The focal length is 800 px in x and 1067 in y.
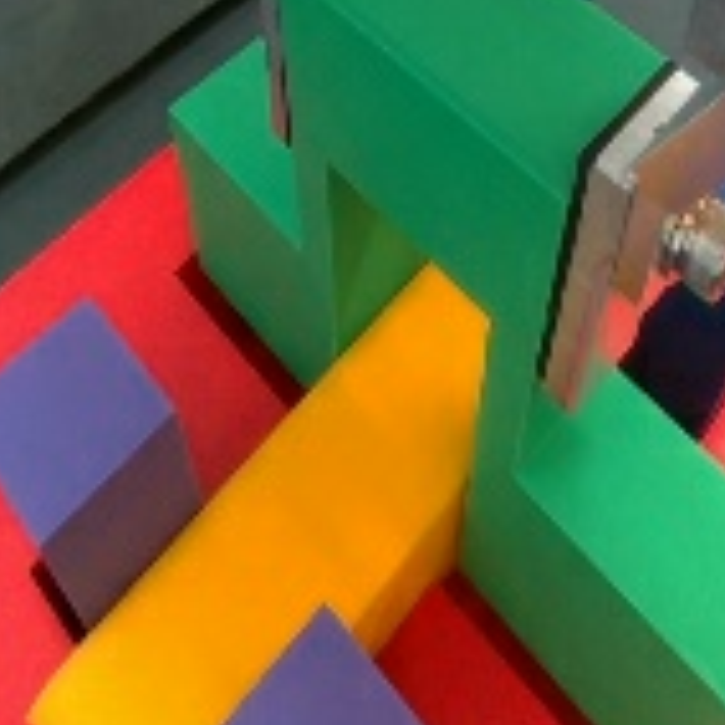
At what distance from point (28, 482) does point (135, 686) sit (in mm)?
36

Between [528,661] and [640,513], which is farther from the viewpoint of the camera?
[528,661]

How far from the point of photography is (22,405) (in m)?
0.151

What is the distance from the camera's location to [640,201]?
103mm

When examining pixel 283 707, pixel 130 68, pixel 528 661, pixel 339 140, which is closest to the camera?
pixel 283 707

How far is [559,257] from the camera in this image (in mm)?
118

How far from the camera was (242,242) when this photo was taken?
208 mm

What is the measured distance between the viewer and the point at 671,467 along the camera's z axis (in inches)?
6.12

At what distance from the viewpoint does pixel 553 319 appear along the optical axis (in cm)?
12.9

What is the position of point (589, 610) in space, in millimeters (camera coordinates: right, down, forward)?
(45, 37, 155)

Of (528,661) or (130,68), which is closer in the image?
(528,661)

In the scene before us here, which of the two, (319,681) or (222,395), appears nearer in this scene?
(319,681)

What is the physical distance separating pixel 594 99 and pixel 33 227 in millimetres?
254

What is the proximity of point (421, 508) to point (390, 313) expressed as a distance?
40 mm

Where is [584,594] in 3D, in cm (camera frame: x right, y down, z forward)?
(4.3, 3.4, 15.5)

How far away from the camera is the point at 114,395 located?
0.499 ft

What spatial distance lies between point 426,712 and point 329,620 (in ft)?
0.193

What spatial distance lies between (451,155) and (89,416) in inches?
3.02

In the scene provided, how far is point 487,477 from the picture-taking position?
16.4 centimetres

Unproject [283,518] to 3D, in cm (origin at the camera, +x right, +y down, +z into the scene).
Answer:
(-1.7, 2.5, 17.0)

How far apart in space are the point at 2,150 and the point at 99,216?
0.102 metres

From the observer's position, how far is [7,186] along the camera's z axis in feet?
1.064

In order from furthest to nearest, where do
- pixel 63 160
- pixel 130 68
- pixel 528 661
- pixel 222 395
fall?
pixel 130 68 > pixel 63 160 > pixel 222 395 > pixel 528 661
